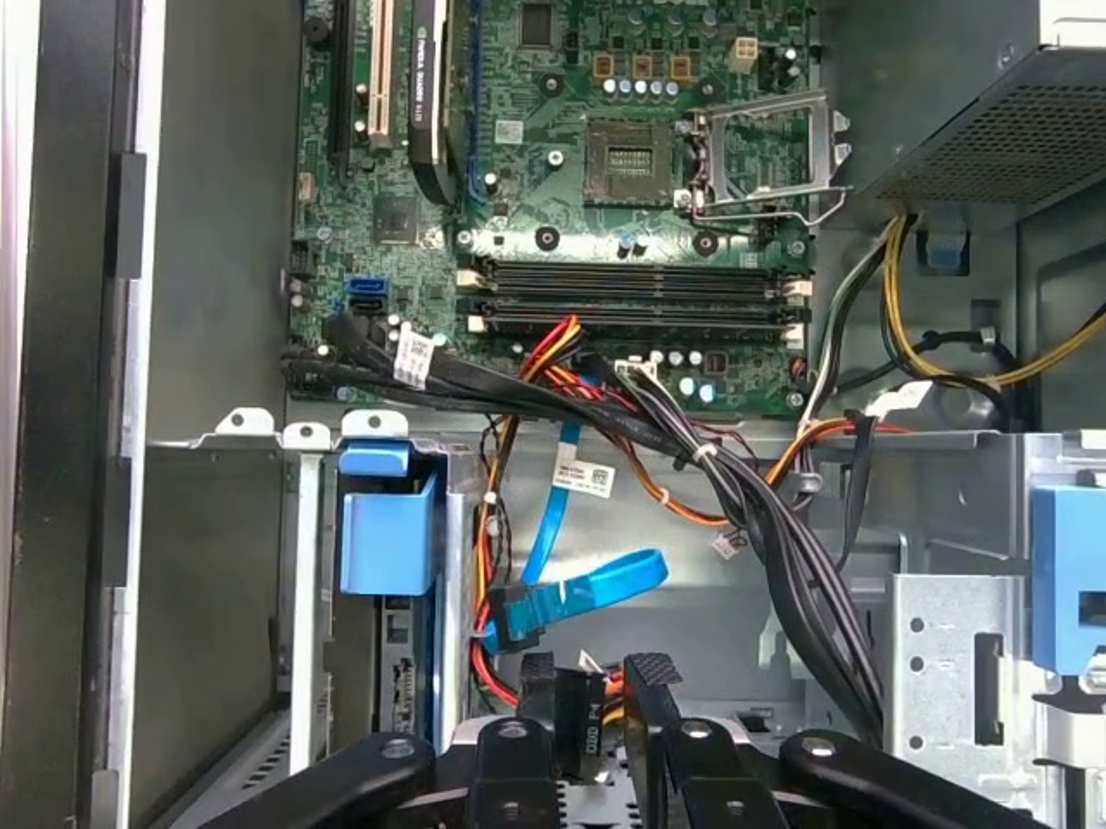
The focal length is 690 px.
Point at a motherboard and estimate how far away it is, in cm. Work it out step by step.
Pixel: (502, 180)
Opposite edges: (297, 204), (801, 209)
Size in the image = √((801 - 297)² + (209 - 204)²) = 504 px
Real size ≈ 23.4 cm
Depth = focal length · real size / size in the image = 690 · 23.4 / 504 = 32.0 cm
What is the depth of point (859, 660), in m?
0.212
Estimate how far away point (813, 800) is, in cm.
10.6
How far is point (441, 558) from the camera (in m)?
0.190
